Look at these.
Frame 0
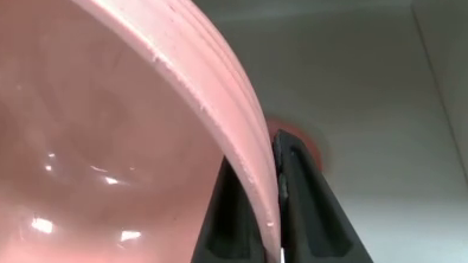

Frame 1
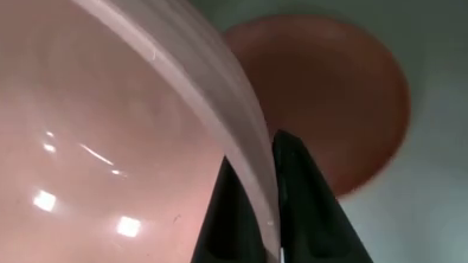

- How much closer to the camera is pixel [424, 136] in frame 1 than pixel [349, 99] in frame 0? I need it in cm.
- 24.9 cm.
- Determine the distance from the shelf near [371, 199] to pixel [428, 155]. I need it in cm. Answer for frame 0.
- 8.5 cm.
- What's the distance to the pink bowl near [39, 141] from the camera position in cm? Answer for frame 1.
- 16.0 cm.
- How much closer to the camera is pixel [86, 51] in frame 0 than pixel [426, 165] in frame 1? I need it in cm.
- 10.4 cm.
